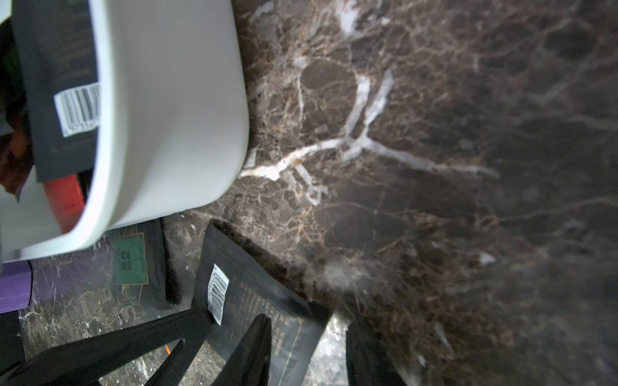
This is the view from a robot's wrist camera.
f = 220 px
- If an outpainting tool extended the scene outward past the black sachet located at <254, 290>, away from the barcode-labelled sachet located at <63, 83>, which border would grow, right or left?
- Right.
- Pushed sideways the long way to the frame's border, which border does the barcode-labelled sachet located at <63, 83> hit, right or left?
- Right.
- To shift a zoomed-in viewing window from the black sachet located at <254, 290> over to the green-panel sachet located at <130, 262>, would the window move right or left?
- Left.
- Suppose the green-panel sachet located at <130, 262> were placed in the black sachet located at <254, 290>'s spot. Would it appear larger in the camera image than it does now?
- Yes.
